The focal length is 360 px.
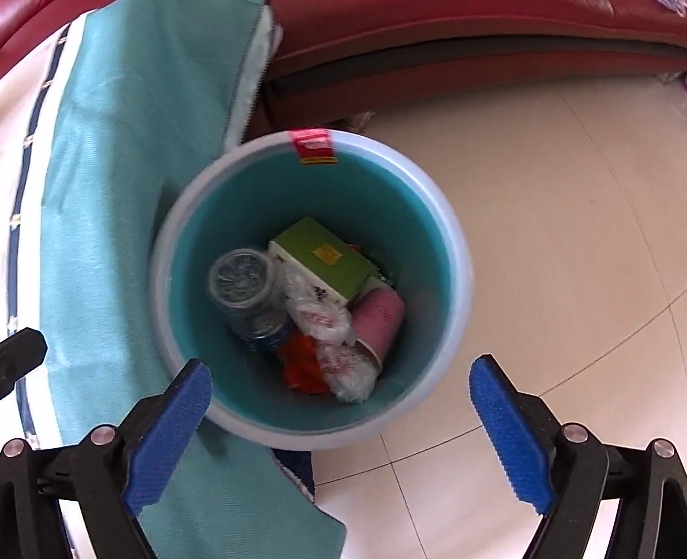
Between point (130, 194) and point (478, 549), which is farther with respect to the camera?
point (478, 549)

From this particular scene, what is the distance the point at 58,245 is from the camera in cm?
19.0

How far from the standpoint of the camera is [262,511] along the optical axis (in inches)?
8.74

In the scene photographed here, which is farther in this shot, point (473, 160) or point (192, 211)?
point (473, 160)

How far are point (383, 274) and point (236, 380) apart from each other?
189 mm

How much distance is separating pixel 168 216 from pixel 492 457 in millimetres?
662

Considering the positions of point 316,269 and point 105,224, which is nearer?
point 105,224

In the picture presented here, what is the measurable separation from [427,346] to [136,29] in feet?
1.33

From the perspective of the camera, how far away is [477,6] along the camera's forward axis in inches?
15.28

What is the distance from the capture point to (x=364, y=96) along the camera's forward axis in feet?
1.83

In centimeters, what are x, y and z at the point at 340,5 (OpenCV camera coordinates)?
(-0.4, -35.3, 35.9)

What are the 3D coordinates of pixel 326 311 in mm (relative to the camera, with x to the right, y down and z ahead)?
(-14, 28, 305)

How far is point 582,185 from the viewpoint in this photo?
694mm

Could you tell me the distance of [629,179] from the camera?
69.3cm

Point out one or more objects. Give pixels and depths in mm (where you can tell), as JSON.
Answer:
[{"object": "round teal bin", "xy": [433, 217], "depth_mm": 247}, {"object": "clear plastic bottle", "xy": [247, 293]}, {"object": "pink paper cup", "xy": [378, 316], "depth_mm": 367}, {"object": "red sticker", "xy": [314, 145], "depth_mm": 263}, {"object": "crumpled plastic bag", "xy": [329, 328], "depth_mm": 289}, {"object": "orange wrapper", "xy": [302, 366], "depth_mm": 375}]

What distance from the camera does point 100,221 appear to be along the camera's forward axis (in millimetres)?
189

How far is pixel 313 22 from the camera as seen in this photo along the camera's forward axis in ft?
1.20

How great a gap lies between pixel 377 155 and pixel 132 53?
250 millimetres
